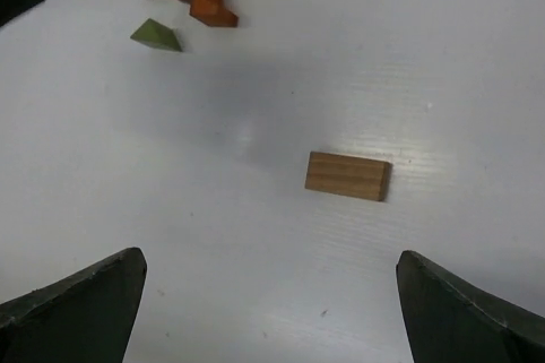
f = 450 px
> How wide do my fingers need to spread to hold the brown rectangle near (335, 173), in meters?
0.028
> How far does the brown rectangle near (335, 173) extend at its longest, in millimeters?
62
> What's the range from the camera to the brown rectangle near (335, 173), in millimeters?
338
